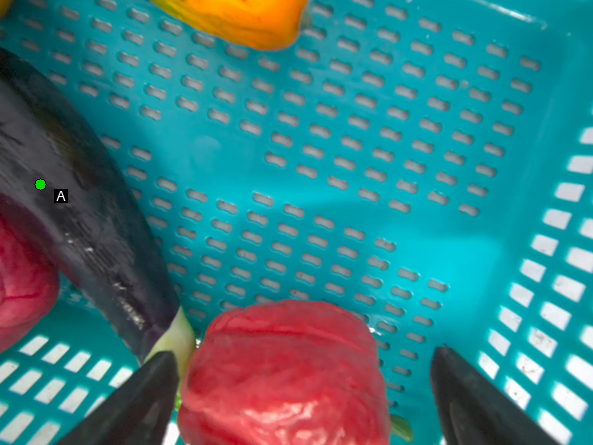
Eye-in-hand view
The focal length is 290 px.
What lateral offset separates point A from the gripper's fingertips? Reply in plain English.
It's 0.086 m to the left.
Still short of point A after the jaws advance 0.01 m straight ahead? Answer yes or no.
yes
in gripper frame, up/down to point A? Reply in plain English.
About 0.049 m up.
